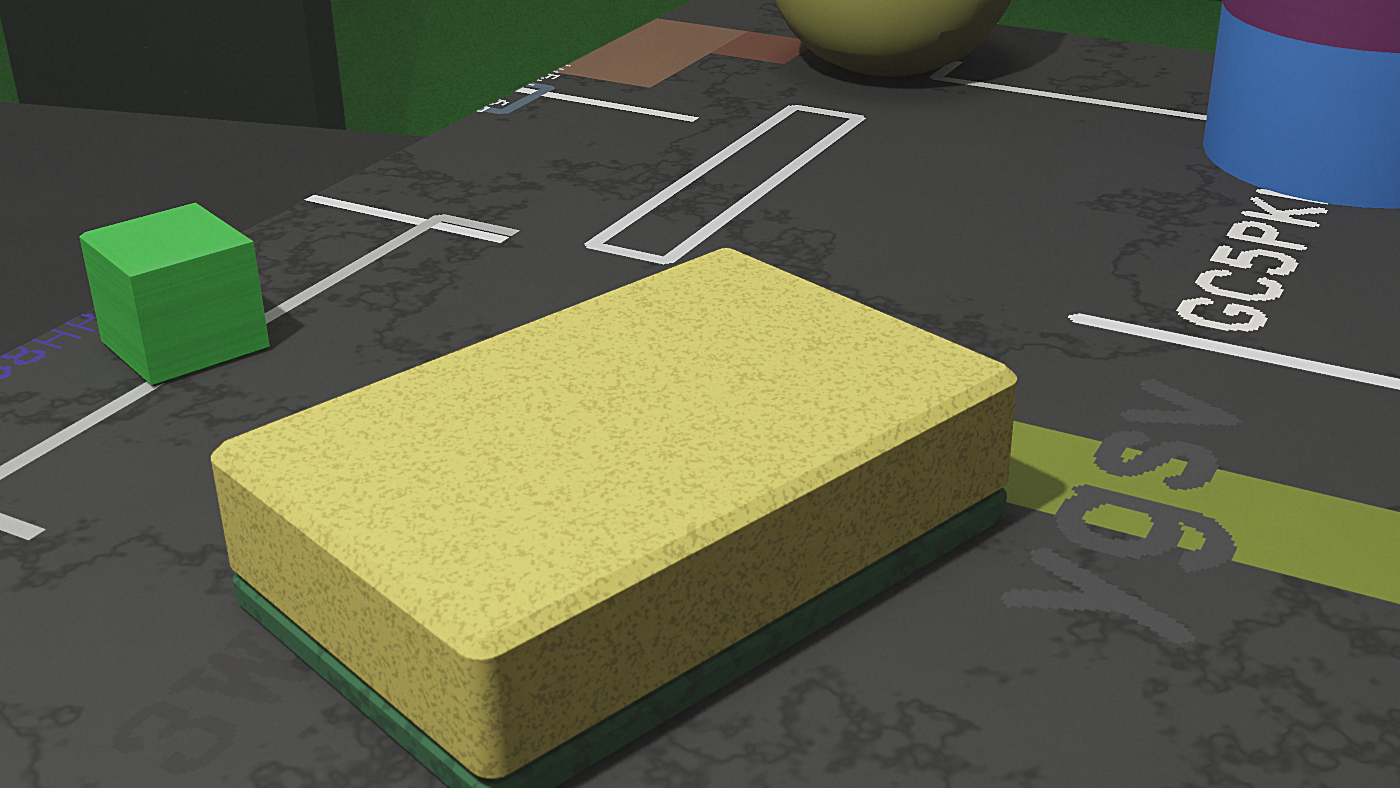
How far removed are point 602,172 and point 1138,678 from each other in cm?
23.7

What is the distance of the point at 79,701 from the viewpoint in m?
0.257

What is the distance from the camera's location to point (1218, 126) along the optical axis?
44.4cm

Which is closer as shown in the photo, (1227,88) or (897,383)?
(897,383)

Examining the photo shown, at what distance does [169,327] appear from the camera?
1.124ft

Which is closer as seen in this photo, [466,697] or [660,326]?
[466,697]

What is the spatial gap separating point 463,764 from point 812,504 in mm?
65

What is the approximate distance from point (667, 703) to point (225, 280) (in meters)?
0.153

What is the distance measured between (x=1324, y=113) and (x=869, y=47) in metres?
0.134

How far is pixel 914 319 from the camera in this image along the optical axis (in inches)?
14.51

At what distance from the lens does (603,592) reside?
231mm

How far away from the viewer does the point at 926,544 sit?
28.2 centimetres

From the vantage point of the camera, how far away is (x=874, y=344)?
29.2cm

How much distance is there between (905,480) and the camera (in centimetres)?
27.1

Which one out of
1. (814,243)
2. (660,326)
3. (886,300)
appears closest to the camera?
(660,326)

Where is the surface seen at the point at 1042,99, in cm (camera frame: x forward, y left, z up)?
(49.6, -10.2, 8.8)

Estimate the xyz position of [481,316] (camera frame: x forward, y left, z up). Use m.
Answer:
(0.373, 0.049, 0.017)
